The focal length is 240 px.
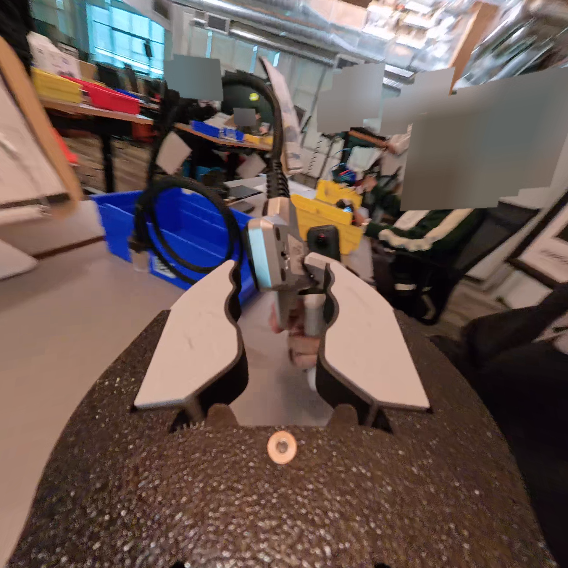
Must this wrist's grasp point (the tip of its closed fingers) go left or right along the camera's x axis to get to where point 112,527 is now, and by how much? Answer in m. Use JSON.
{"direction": "left", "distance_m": 0.028}

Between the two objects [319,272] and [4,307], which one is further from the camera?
[4,307]

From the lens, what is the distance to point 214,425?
5.6 centimetres

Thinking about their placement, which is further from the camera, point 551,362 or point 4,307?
point 4,307

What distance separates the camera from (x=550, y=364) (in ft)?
0.722

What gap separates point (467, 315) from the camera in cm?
256.4

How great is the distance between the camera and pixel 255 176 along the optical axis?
159.74 inches

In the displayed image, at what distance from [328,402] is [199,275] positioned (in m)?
0.357

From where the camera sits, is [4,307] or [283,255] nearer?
[283,255]

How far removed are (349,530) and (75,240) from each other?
591 mm

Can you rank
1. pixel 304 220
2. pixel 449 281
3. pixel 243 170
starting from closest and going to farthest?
pixel 304 220
pixel 449 281
pixel 243 170

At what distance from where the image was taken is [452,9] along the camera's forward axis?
2.657 metres

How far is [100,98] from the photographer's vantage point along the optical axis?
1.642 m

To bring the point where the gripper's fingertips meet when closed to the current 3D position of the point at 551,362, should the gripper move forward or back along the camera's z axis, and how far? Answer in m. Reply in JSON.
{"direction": "forward", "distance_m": 0.076}

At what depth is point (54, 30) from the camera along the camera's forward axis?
425.7cm

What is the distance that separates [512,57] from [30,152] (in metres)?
5.195

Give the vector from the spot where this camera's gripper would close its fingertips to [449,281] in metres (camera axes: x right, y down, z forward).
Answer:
(0.777, -0.001, 0.974)

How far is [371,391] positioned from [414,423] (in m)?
0.011

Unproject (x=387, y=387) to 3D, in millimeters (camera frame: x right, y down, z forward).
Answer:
(28, 28, 64)

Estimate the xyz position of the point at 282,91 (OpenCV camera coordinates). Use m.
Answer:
(-0.006, -0.901, 1.118)

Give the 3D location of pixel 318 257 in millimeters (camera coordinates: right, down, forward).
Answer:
(26, -20, 179)

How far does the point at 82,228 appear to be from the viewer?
48.8 centimetres

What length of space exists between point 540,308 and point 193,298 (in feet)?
1.318

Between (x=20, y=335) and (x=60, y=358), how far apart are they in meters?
0.060

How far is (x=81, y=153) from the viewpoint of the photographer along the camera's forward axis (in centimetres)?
315.2

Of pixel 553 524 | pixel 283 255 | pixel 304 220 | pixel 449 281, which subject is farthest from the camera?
pixel 449 281

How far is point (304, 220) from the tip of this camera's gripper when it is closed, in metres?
0.667
